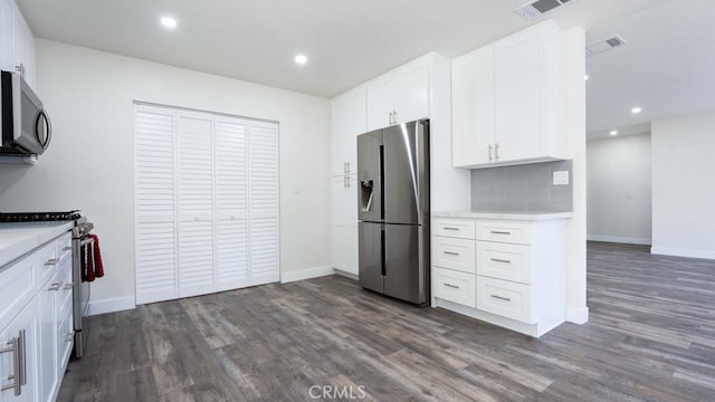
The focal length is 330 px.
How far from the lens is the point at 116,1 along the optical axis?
2.45m

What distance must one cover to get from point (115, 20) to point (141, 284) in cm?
249

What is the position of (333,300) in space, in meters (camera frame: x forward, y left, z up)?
(3.56, 0.26, -1.09)

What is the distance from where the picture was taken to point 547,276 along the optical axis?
2.69 m

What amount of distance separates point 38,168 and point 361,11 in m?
3.16

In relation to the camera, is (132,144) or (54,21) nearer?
(54,21)

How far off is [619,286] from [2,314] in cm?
525

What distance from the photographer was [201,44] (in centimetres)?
314

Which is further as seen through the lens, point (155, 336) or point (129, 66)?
point (129, 66)

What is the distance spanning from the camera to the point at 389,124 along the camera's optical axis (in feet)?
12.3

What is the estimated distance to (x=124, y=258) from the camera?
3.34 m

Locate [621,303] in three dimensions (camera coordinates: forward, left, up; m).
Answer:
(3.35, -2.70, -1.04)

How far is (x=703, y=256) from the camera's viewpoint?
5859 mm

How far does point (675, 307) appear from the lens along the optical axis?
321 centimetres

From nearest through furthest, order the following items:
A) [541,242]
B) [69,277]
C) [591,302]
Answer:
[69,277] < [541,242] < [591,302]

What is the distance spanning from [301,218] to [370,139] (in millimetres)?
1541

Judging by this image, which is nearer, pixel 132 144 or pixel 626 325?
pixel 626 325

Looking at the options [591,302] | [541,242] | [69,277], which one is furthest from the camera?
[591,302]

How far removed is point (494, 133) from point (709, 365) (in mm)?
2191

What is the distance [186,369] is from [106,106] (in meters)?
2.71

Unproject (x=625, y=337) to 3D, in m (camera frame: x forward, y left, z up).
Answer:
(2.54, -2.07, -1.06)

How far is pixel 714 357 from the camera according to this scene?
221 cm

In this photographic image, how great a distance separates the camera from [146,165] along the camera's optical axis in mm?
3496
